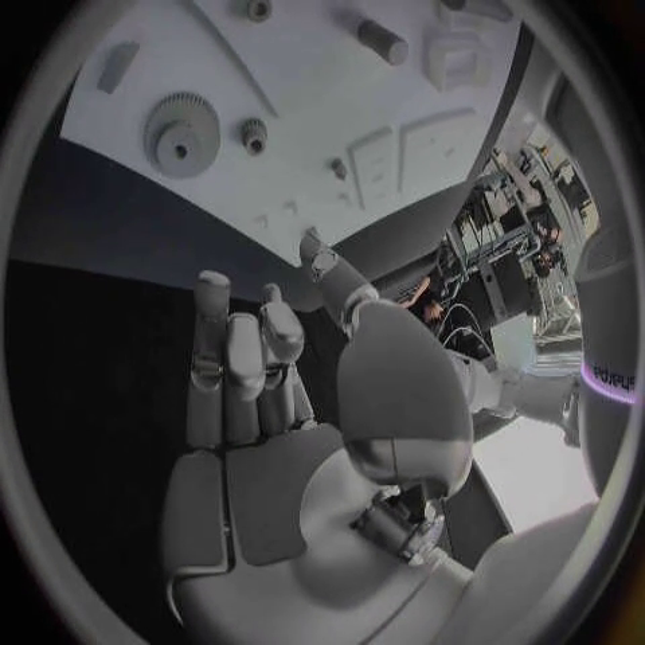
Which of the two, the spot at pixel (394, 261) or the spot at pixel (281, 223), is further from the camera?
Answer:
spot at pixel (394, 261)
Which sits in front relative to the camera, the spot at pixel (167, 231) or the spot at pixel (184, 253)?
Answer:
spot at pixel (167, 231)
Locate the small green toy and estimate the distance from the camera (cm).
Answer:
small green toy not found
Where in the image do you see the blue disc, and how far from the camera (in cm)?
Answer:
can't see any blue disc
